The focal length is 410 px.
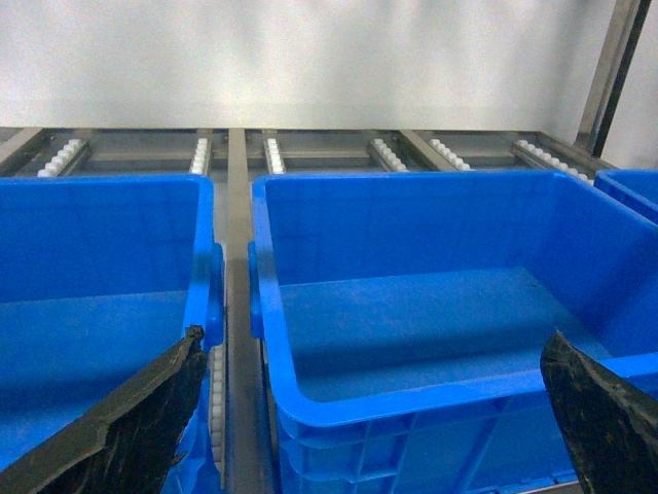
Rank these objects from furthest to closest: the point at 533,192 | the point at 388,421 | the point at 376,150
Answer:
the point at 376,150, the point at 533,192, the point at 388,421

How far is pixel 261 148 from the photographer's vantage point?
3.382 ft

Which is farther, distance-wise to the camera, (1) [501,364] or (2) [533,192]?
(2) [533,192]

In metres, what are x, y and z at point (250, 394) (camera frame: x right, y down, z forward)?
(-0.086, 0.134, 0.403)

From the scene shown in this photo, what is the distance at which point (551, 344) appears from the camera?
0.322 ft

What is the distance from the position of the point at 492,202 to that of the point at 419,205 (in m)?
0.108

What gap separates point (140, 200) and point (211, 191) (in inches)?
3.30

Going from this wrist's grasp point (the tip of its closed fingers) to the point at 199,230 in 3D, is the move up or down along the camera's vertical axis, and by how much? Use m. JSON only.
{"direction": "up", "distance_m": 0.048}

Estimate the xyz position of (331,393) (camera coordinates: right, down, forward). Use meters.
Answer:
(-0.007, 0.144, 0.437)

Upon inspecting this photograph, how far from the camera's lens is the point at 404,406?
0.230m

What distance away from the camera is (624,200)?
1.871 ft

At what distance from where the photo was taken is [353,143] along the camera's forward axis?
1130 millimetres

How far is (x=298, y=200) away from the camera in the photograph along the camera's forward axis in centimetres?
48.7

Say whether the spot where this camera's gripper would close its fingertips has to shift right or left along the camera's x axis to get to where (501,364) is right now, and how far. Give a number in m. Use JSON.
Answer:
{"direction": "right", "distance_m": 0.184}

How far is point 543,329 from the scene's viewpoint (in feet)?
1.775

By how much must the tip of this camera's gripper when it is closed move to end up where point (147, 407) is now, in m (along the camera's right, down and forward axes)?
(-0.043, 0.004, -0.027)

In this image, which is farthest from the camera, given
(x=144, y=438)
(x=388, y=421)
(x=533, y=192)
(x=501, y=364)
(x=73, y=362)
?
(x=533, y=192)

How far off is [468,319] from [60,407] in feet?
1.528

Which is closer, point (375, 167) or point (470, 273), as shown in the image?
point (470, 273)

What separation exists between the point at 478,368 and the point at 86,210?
46.9cm

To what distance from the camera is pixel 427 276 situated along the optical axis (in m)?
0.602

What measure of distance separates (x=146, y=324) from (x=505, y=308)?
0.460 meters

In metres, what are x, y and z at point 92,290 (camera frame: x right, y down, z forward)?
(-0.299, 0.040, 0.498)

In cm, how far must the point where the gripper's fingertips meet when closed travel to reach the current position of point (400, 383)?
37.9

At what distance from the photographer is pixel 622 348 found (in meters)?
0.500

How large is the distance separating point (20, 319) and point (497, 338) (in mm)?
568

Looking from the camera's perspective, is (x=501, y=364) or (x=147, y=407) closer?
(x=147, y=407)
